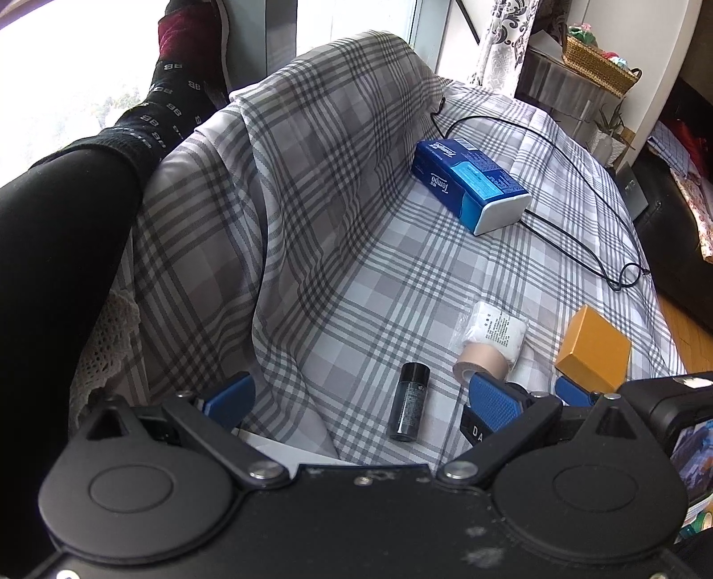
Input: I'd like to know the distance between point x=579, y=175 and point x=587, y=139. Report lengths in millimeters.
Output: approx. 626 millimeters
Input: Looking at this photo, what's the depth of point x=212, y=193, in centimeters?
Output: approx. 21.8 centimeters
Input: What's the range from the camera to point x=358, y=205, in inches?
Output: approx. 14.8 inches
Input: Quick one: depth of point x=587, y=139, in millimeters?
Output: approx. 961 millimeters
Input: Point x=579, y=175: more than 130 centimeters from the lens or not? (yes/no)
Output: no
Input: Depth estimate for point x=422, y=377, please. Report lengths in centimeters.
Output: approx. 28.7 centimeters
